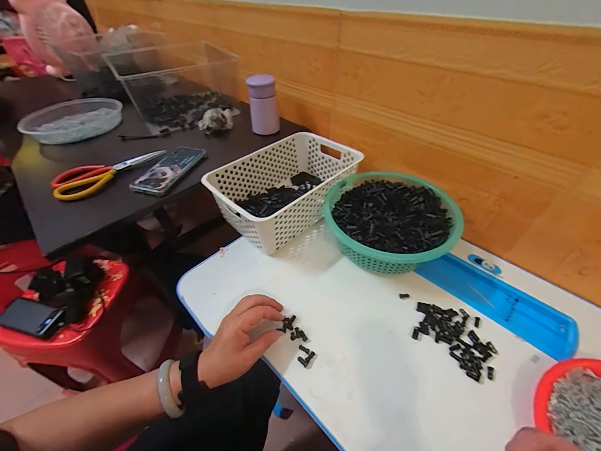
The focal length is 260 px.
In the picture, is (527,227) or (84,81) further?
(84,81)

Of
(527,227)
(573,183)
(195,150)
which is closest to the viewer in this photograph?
(573,183)

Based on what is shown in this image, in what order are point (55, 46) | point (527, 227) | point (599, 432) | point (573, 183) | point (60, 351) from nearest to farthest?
1. point (599, 432)
2. point (573, 183)
3. point (527, 227)
4. point (60, 351)
5. point (55, 46)

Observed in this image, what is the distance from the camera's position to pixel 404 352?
38.0 centimetres

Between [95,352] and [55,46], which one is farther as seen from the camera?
[55,46]

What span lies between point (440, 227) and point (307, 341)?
0.989ft

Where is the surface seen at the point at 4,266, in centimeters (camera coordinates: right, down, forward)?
(-99.2, 13.7, 85.9)

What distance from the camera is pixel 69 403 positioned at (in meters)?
0.318

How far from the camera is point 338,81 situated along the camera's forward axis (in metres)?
0.586

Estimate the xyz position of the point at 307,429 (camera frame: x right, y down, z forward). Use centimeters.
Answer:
(2.4, 65.7, 82.8)

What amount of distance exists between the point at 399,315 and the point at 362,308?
0.058 metres

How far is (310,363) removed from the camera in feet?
1.220

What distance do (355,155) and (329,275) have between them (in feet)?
0.932

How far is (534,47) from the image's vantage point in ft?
1.105

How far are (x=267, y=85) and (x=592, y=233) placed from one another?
0.664 metres

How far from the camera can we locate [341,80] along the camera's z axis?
579mm

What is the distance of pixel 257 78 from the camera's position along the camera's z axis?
61.5cm

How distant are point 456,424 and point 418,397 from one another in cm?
4.5

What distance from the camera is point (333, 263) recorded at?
0.500 metres

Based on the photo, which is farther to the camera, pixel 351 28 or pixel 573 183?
pixel 351 28

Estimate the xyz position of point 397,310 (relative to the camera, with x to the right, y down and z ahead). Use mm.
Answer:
(162, 142, 428)

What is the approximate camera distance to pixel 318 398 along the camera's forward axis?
34.4 cm

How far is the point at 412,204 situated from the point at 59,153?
0.881 metres
